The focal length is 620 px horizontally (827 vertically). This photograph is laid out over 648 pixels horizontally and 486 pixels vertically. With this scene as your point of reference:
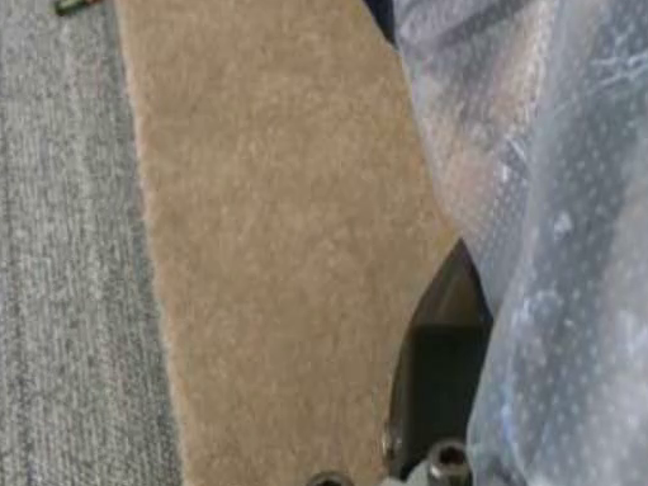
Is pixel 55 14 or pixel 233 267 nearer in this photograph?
pixel 233 267

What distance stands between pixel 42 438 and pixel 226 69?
257mm

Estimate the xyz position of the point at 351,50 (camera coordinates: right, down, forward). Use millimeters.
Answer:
(26, -121, 535)

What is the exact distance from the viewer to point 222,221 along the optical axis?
1.637 feet

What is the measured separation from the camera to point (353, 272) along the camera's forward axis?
462 mm

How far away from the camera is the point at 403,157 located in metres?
0.49

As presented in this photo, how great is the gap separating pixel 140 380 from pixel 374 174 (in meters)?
0.21

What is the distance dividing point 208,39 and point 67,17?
0.14 m

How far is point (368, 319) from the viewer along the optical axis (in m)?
0.45

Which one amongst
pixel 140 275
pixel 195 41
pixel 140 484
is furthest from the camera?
pixel 195 41

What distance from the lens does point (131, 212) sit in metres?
0.52

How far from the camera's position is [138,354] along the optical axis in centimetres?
47.7

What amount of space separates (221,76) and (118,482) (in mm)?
256

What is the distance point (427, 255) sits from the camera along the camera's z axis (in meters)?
0.45

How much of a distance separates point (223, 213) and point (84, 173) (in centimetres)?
12.5

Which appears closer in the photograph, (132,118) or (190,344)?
(190,344)

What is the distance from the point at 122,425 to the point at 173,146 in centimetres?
17.2

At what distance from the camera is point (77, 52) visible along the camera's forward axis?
1.937ft

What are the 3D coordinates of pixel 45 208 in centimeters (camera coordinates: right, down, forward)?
(-21.7, -1.8, 53.7)

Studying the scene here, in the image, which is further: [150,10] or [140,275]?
[150,10]

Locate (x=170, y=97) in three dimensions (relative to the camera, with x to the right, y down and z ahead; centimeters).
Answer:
(-12.3, -8.9, 54.9)

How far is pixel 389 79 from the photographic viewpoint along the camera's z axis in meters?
0.52

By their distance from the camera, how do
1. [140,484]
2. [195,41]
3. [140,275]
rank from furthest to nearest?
1. [195,41]
2. [140,275]
3. [140,484]
